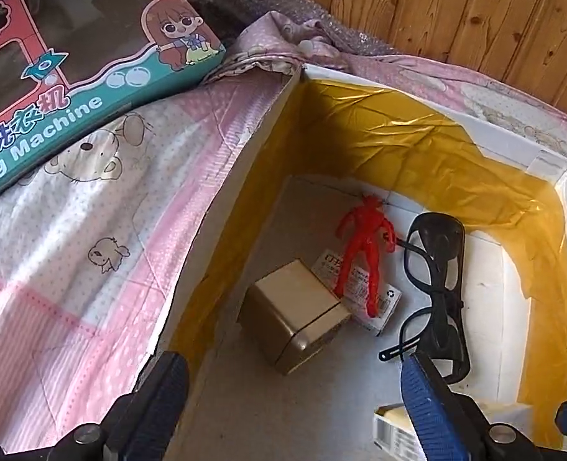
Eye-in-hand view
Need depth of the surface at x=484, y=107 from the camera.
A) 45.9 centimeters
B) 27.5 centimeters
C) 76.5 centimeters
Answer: A
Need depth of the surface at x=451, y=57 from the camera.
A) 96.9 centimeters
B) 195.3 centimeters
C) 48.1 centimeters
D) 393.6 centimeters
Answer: C
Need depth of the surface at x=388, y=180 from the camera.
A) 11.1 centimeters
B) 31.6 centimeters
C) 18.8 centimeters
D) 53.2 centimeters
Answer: B
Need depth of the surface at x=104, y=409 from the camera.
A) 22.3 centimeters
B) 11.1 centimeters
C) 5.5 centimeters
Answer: A
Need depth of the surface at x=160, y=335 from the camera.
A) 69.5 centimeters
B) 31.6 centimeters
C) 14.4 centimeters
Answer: C
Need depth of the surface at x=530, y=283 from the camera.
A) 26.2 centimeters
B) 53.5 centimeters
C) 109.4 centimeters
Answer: A
